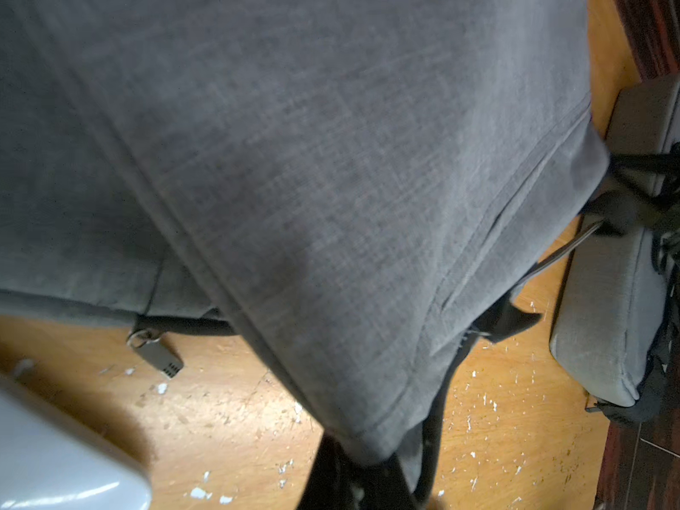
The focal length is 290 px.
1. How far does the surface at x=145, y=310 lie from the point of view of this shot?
11.0cm
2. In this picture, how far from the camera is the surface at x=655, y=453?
55.1cm
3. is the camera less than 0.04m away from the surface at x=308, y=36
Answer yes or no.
no
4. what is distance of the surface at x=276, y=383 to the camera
17.0cm
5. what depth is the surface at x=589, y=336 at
32.5cm
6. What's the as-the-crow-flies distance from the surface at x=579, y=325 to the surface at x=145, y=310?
42.7cm
